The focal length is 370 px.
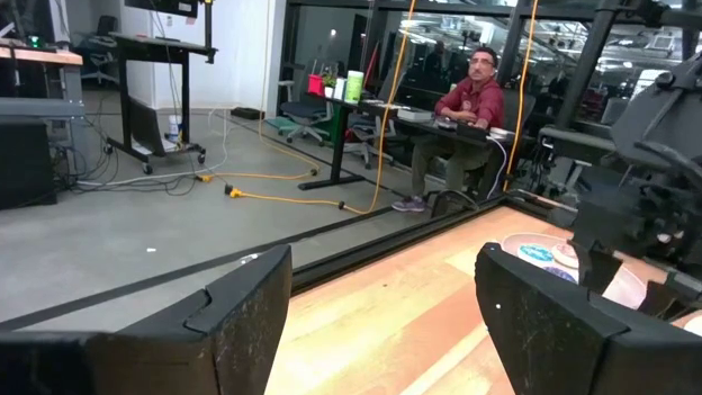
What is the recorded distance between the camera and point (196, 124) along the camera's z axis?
3797 mm

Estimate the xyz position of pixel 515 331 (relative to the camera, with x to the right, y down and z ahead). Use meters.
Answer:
(0.038, 0.031, 0.083)

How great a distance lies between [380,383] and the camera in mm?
295

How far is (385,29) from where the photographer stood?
3.547 m

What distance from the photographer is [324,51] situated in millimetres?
3954

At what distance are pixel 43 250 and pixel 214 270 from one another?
770 millimetres

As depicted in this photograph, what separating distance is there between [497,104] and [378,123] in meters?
0.773

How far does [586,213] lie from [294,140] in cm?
383.9

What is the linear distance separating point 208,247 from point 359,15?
2.870m

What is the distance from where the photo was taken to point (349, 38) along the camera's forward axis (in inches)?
148.03

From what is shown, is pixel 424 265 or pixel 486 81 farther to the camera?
pixel 486 81

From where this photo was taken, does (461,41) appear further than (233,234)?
Yes

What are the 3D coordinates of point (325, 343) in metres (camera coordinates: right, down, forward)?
(-0.023, 0.132, 0.327)

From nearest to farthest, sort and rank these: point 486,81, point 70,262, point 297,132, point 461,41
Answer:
point 70,262, point 486,81, point 461,41, point 297,132

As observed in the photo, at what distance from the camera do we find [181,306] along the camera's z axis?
0.066 m

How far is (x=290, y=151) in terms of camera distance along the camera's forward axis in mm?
3733

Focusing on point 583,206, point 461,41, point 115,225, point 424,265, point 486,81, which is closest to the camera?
point 583,206

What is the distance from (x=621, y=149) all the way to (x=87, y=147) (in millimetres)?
2886

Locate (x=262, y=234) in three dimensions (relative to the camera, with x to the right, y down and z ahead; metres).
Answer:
(-0.503, 0.212, 2.074)

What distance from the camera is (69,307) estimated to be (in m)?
1.338

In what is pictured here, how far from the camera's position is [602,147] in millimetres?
929

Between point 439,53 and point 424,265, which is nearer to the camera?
point 424,265

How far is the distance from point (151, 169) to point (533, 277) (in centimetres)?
290.7
